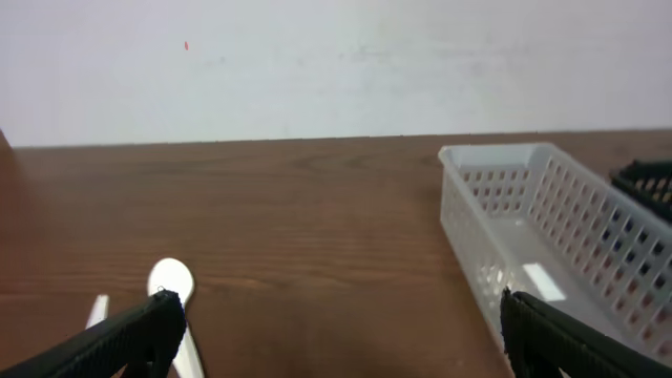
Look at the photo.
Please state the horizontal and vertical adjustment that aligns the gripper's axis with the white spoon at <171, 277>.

left by 159 millimetres, down by 145 millimetres

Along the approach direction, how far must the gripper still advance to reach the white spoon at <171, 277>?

182 millimetres

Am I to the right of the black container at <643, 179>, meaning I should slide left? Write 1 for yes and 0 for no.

0

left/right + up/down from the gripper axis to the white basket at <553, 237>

right by 226 millimetres, down by 129 millimetres

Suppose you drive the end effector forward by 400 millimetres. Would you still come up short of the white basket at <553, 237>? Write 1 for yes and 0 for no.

0

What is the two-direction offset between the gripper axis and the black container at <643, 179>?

right by 303 millimetres, down by 66 millimetres

